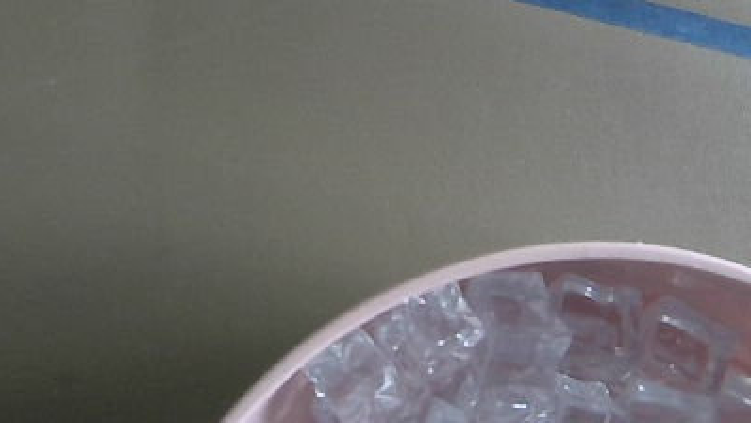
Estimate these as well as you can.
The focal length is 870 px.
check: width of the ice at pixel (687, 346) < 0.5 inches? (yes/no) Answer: No.
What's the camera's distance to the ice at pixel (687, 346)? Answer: 0.237 metres.
